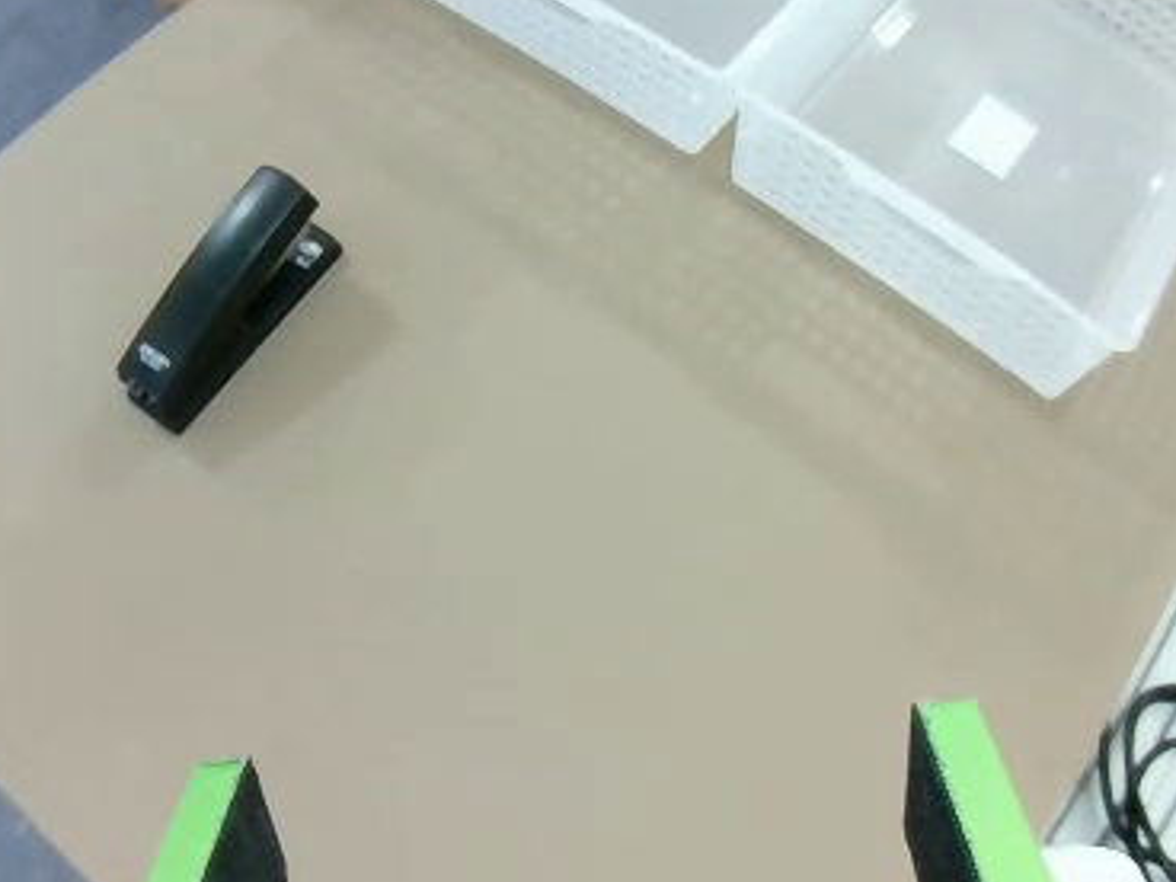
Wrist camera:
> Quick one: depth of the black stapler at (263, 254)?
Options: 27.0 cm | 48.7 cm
48.7 cm
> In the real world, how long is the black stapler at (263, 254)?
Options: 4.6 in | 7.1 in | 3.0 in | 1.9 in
4.6 in
